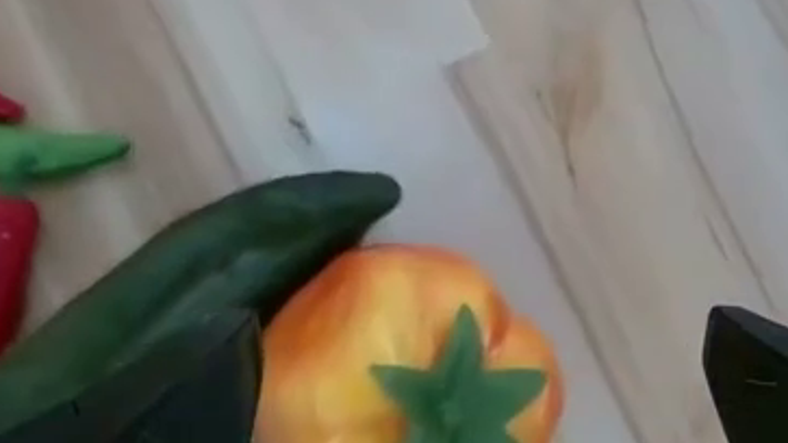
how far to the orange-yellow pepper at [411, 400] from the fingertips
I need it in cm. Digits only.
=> 5.6
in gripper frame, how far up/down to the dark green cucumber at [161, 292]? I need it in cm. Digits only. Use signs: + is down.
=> 2.7
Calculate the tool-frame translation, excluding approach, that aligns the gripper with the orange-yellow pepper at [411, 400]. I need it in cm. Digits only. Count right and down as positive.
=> -1.3, 3.8
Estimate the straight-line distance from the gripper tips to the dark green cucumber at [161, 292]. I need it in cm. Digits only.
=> 11.0
